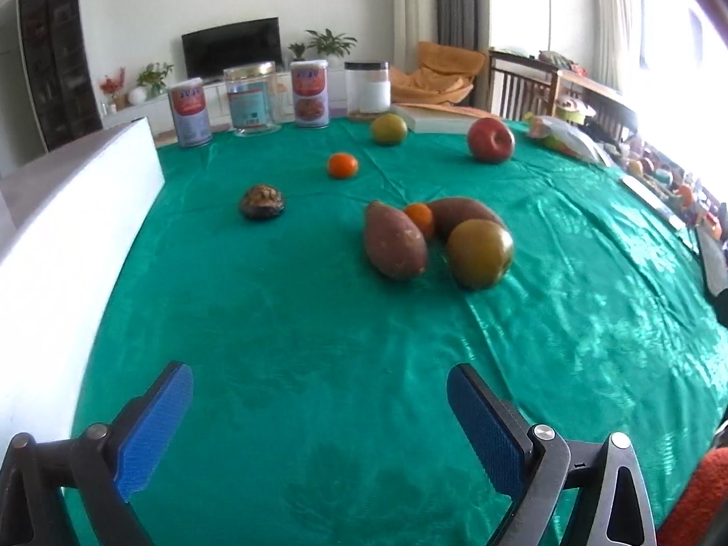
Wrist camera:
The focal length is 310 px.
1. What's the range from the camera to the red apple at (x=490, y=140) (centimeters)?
34 cm
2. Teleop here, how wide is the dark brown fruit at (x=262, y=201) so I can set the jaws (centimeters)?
4 cm
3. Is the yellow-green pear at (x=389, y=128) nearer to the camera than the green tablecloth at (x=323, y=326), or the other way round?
The green tablecloth
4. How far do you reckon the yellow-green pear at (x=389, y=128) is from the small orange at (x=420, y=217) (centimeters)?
24 cm
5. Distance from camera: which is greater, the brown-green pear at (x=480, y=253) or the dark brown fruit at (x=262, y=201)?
The dark brown fruit
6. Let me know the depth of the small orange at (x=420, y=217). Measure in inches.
9 in
